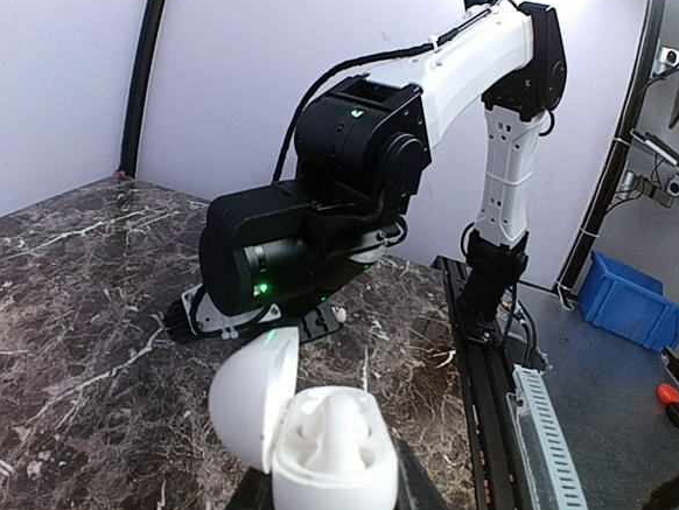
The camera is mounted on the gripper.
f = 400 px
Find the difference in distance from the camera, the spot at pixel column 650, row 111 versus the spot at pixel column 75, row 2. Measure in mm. About 183 mm.
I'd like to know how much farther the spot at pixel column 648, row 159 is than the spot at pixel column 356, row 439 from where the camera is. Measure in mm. About 617 mm.
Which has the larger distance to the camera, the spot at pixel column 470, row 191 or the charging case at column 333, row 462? The spot at pixel column 470, row 191.
